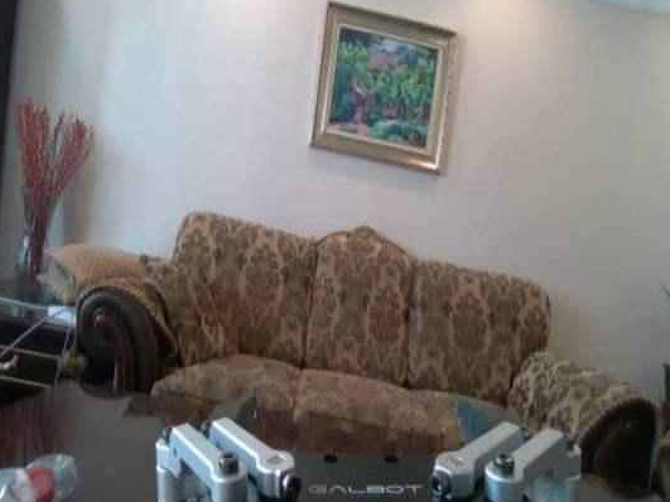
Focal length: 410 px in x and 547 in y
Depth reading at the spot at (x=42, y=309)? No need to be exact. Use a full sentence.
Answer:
From the lens, the spot at (x=42, y=309) is about 6 feet away.
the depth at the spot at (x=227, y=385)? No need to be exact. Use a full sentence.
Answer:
The spot at (x=227, y=385) is at a depth of 5 feet.
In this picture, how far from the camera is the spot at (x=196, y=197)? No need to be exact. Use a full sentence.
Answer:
The distance between the camera and the spot at (x=196, y=197) comes out to 8 feet.
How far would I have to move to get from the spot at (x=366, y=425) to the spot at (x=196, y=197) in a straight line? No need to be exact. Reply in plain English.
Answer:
Straight-line distance, the spot at (x=366, y=425) to the spot at (x=196, y=197): 5 feet.
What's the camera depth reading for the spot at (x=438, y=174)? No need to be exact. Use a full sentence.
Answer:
Seen from the camera, the spot at (x=438, y=174) lies at a depth of 8 feet.
